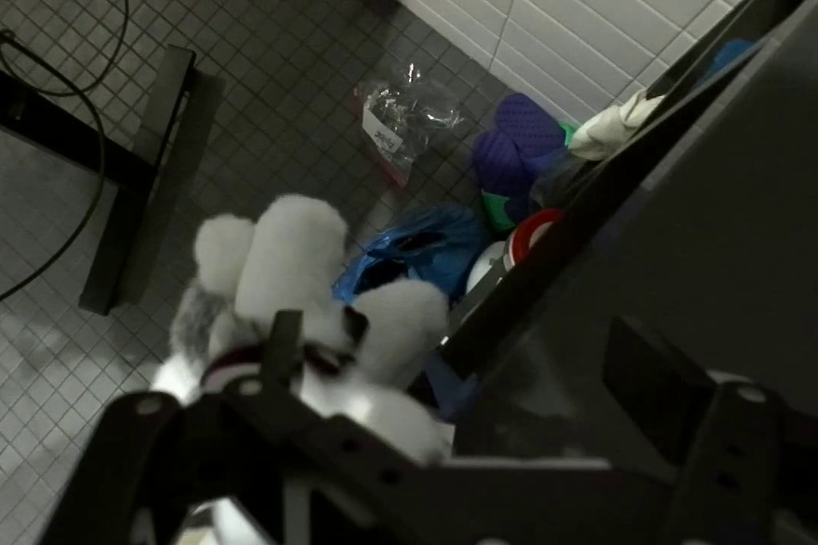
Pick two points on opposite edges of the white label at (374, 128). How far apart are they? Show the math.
True span ≈ 9.3 cm
Edge pixels: (363, 117), (396, 149)
Apparent span = √((396 - 363)² + (149 - 117)²) = 46 px
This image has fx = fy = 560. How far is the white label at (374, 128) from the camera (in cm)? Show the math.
Depth = focal length × true span / apparent span = 560 × 9.3 / 46 = 113.2 cm
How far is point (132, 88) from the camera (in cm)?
125.9
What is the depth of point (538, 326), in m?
0.216
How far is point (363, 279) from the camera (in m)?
0.910
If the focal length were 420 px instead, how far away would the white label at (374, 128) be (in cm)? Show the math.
Depth = focal length × true span / apparent span = 420 × 9.3 / 46 = 84.9 cm
